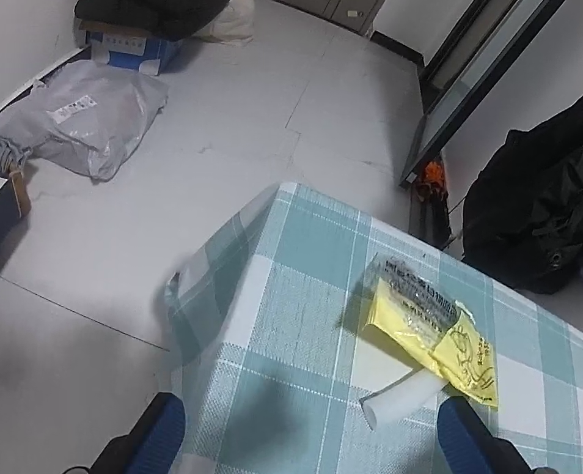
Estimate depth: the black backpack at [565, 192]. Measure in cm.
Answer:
approx. 41.1 centimeters
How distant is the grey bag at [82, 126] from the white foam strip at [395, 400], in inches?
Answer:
approx. 29.7 inches
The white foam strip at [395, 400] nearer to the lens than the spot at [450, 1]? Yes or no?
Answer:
yes
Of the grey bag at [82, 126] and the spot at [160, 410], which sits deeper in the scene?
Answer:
the grey bag at [82, 126]
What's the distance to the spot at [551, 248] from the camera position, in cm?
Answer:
approx. 43.8 centimeters
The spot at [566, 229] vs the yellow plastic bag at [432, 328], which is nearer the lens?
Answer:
the yellow plastic bag at [432, 328]
